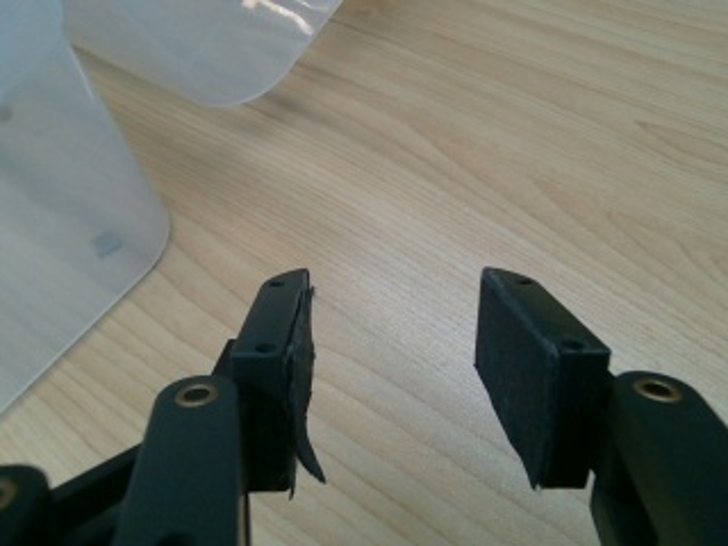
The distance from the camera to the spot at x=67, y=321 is 17 cm.
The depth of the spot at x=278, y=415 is 7 cm.
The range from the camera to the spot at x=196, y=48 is 26 cm.
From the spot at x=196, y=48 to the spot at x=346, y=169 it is 11 cm.
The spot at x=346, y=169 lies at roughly 22 cm from the camera.
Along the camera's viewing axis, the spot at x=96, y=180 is 16 cm out.
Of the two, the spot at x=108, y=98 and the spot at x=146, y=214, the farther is the spot at x=108, y=98.
